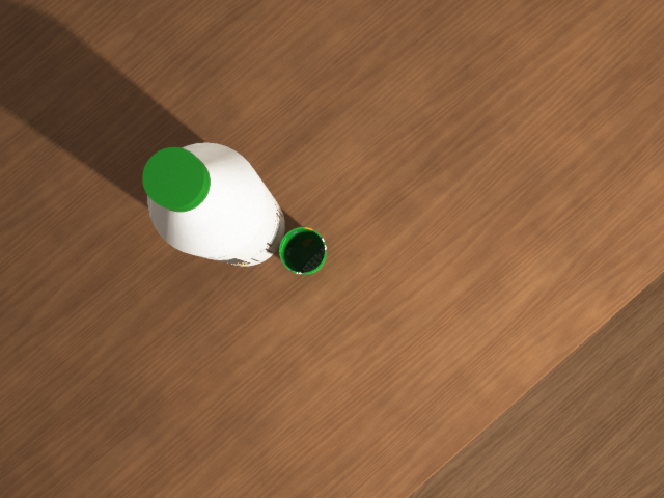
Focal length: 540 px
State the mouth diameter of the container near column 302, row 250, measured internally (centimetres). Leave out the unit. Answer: 3.3
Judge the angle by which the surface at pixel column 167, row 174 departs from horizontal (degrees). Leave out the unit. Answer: 0
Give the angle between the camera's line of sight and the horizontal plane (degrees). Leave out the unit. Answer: 86
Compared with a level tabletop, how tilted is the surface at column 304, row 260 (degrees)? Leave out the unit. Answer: 0
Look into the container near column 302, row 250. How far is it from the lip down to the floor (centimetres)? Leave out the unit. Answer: 5.6
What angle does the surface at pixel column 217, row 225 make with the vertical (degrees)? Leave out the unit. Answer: 28
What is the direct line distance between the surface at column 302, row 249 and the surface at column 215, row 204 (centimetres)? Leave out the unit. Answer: 17.5
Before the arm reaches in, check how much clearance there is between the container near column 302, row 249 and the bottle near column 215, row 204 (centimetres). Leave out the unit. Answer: 0.7
